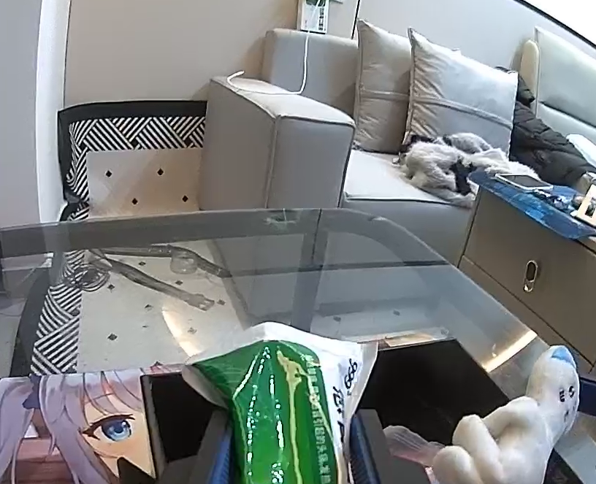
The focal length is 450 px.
Looking through the camera, the green tissue pack located at (288, 451) is about 10.2 cm away.
Looking through the camera, the spot at pixel (535, 468) is about 12.5 cm away.
The spot at pixel (383, 336) appears at a camera distance of 39.7 cm.
The distance of the spot at pixel (101, 119) from the green tissue pack located at (288, 451) is about 156.1 cm.
In this image, the depth of the spot at pixel (62, 163) is roughly 137.8 cm.
The estimated distance from the spot at pixel (62, 163) to the spot at pixel (383, 336) is 137.1 cm.
